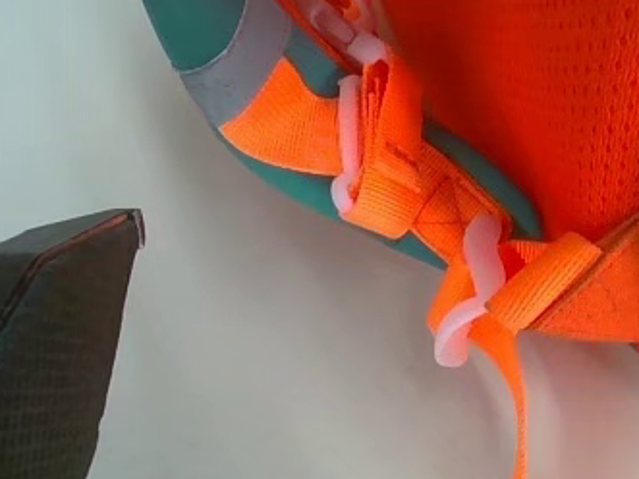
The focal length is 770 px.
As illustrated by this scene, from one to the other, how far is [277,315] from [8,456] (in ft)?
0.46

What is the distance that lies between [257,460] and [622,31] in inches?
5.11

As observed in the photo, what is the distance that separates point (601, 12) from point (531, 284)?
54 millimetres

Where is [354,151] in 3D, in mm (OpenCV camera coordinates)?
(8, -20, 169)

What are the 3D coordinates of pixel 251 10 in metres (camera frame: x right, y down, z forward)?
(-0.014, -0.049, 0.161)

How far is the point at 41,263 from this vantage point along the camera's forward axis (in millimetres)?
76

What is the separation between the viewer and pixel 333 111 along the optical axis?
0.17m

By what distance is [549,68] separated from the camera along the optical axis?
13.3 cm

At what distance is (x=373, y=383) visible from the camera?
191mm

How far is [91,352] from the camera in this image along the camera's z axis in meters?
0.09

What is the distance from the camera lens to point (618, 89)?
12.0 centimetres

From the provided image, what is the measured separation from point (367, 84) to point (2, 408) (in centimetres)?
11.8

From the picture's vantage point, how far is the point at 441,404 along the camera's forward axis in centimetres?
18.4

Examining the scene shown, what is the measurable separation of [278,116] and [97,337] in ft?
0.30

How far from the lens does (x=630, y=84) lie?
11.8cm

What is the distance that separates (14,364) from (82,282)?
0.053 feet

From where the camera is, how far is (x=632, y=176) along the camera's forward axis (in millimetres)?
130

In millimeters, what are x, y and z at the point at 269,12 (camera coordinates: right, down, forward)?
(-11, -49, 165)
